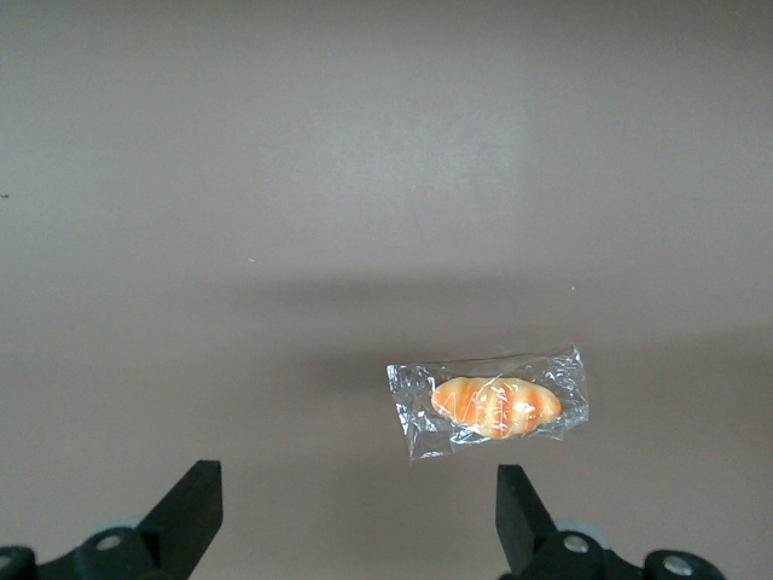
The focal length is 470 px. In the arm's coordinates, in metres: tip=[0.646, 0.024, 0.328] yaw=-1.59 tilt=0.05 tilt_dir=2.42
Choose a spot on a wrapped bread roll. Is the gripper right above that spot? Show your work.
Wrapped bread roll: at (495, 407)
Spot straight below the gripper: (385, 282)
Error right in the picture ~ 0.110 m
Error up in the picture ~ -0.122 m
Picture right, in the arm's axes = (cos(yaw), sin(yaw)) = (cos(-1.59), sin(-1.59)) = (-0.019, -1.000)
Picture up, in the arm's axes = (-sin(yaw), cos(yaw)) = (1.000, -0.019)
Move = error right * picture right + error up * picture up = 0.110 * (-0.019, -1.000) + (-0.122) * (1.000, -0.019) = (-0.124, -0.108) m
Target = tip + move = (0.646, 0.024) + (-0.124, -0.108) = (0.522, -0.084) m
Distance to move = sqrt((-0.124)**2 + (-0.108)**2) = 0.164 m
Lined up (within 0.02 m)? 0.164 >= 0.02, so no
